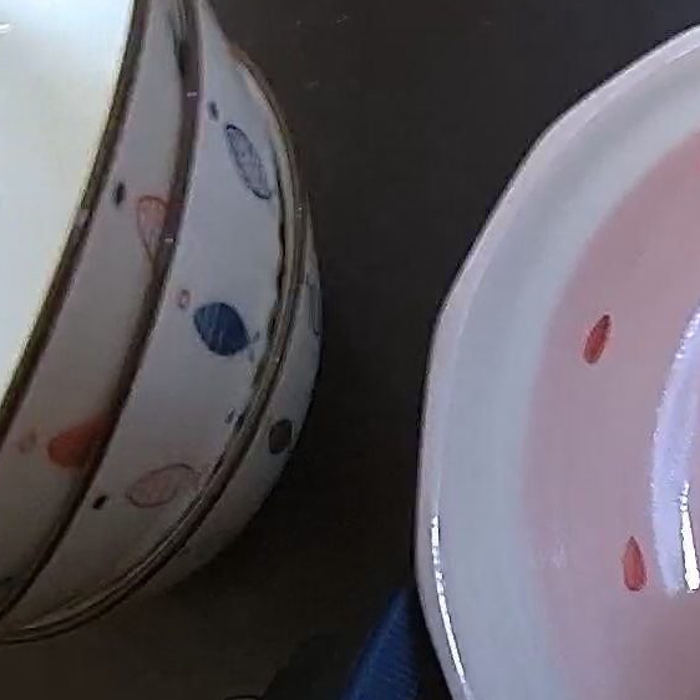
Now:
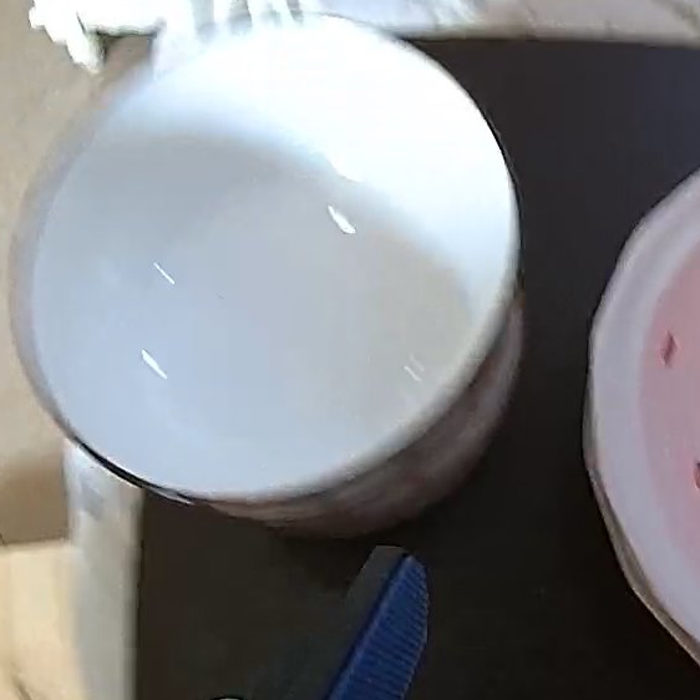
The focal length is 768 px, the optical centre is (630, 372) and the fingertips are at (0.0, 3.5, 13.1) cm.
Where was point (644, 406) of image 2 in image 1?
[535, 425]
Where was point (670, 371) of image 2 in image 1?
[595, 371]
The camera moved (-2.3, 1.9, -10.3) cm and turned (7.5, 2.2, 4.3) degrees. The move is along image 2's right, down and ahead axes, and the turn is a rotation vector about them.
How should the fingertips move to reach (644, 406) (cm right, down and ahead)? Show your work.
Same point in image 1: (535, 425)
Lens distortion: small
With the camera's turn undone = (535, 425) rotated by (-7.5, -2.2, -4.3) degrees = (511, 536)
Disparity in x = 511 - 644 = -133 px
Pixels from centre = 511 - 630 = -119 px
Depth = (focal length × move right - pixels from centre × move ahead) / disparity = (768 × (-2.3) - (-119) × (-10.3)) / (-133) = (-1766.4 - 1225.7) / (-133) = -2992.1 / (-133) = 22.5 cm
Right of the camera = (x - centre x) × depth / focal length = (644 - 630) × 22.5 / 768 = 0.4 cm
Down from the camera = (y - centre y) × depth / focal length = (406 - 372) × 22.5 / 768 = 1.0 cm
From the fingertips = (right, down, depth) - fingertips = (0.4, 1.0, 22.5) - (0.0, 3.5, 13.1) = (0.4, -2.5, 9.4) cm
Between the fingers? no
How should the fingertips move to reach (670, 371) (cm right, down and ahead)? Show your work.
Same point in image 1: (595, 371)
Lens distortion: small
With the camera's turn undone = (595, 371) rotated by (-7.5, -2.2, -4.3) degrees = (569, 476)
Disparity in y = 476 - 371 = 105 px
Pixels from centre = 476 - 372 = 104 px
Depth = (focal length × move down - pixels from centre × move ahead) / disparity = (768 × 1.9 - 104 × (-10.3)) / 105 = (1459.2 - (-1071.2)) / 105 = 2530.4 / 105 = 24.1 cm
Right of the camera = (x - centre x) × depth / focal length = (670 - 630) × 24.1 / 768 = 1.3 cm
Down from the camera = (y - centre y) × depth / focal length = (371 - 372) × 24.1 / 768 = 0.0 cm
From the fingertips = (right, down, depth) - fingertips = (1.3, 0.0, 24.1) - (0.0, 3.5, 13.1) = (1.3, -3.5, 11.0) cm
Between the fingers? no
